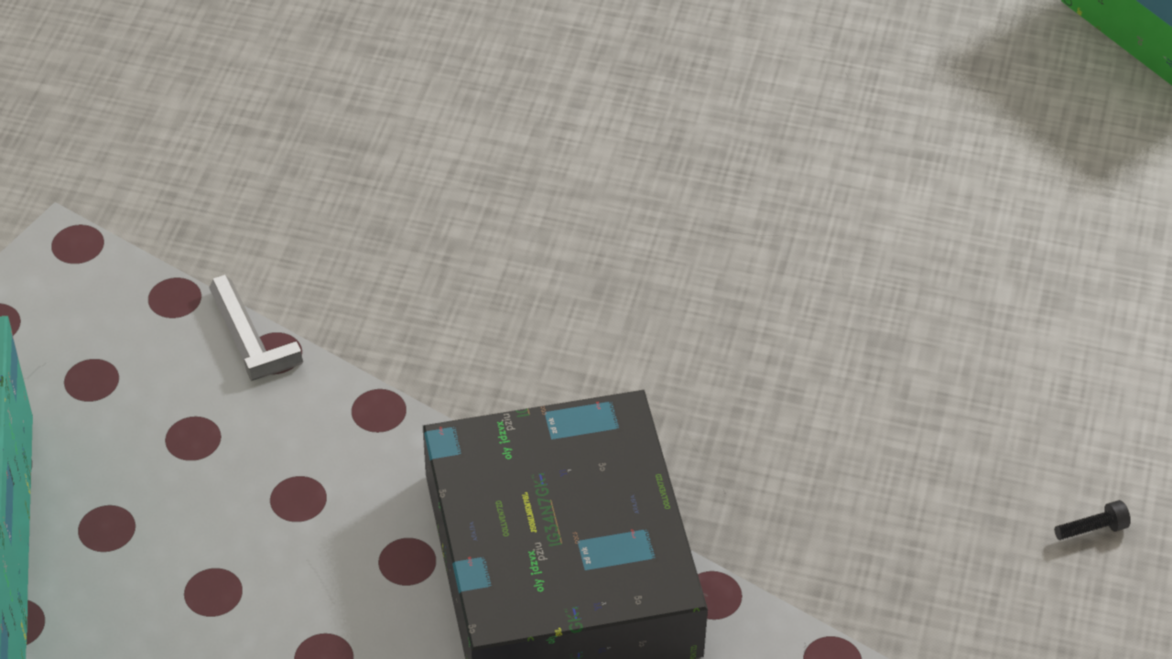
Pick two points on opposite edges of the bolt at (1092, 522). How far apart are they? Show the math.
Physical span ≈ 2.5 cm
Endpoints: (1054, 533), (1129, 512)
Apparent span = √((1129 − 1054)² + (533 − 512)²) = 78 px
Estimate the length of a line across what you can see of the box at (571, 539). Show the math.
Physical span ≈ 7.4 cm
Endpoints: (444, 560), (682, 521)
Apparent span = √((682 − 444)² + (560 − 521)²) = 241 px
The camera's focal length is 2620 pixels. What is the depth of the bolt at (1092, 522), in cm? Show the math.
Distance from the camera = focal length × physical span ÷ apparent span = 2620 × 2.5 ÷ 78 = 84.0 cm
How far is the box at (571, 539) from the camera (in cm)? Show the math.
Distance from the camera = focal length × physical span ÷ apparent span = 2620 × 7.4 ÷ 241 = 80.4 cm
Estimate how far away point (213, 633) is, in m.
0.812
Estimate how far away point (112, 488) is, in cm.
84.7
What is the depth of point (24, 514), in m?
0.826
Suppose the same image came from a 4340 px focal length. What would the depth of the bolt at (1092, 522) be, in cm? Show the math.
Distance from the camera = focal length × physical span ÷ apparent span = 4340 × 2.5 ÷ 78 = 139.1 cm
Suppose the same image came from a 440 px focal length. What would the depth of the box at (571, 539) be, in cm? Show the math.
Distance from the camera = focal length × physical span ÷ apparent span = 440 × 7.4 ÷ 241 = 13.5 cm
